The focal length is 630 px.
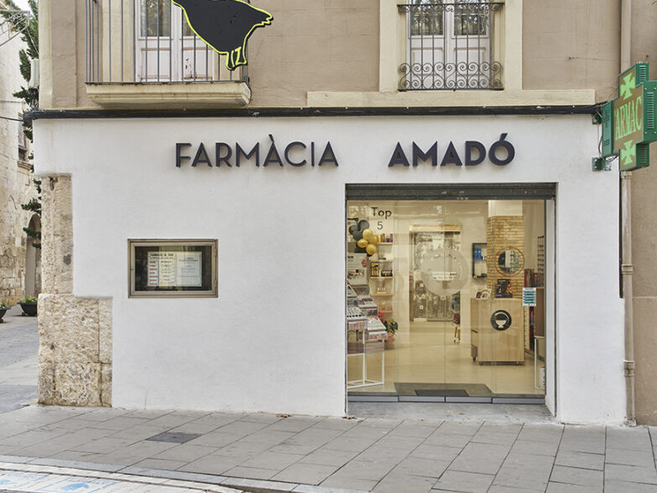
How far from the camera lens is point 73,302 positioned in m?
8.11

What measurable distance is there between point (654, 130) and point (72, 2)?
280 inches

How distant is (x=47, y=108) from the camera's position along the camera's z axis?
8.22m

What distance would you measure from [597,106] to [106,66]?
6193 mm

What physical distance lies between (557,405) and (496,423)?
32.4 inches

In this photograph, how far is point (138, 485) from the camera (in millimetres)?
5550

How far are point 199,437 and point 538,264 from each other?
4811mm

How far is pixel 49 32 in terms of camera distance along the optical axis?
26.9ft

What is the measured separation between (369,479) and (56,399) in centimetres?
463

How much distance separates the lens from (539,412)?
803 centimetres

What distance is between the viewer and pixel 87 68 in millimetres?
8098

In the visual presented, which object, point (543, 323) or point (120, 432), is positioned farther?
point (543, 323)

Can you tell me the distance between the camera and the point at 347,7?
314 inches

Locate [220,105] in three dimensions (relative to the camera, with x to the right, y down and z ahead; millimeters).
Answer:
(-1342, -1757, 7875)

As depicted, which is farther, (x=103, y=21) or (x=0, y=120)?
(x=0, y=120)

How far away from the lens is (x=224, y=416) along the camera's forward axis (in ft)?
25.6

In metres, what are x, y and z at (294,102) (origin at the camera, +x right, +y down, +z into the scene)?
(-0.43, -1.82, 7.99)

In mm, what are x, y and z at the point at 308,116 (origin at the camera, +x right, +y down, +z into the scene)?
(-252, -1626, 7902)

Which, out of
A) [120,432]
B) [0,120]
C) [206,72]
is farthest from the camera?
[0,120]

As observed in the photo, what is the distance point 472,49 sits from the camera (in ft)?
26.9

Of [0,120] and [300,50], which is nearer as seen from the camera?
[300,50]

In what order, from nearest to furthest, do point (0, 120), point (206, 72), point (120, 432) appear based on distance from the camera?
1. point (120, 432)
2. point (206, 72)
3. point (0, 120)

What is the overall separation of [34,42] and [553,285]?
61.5 ft
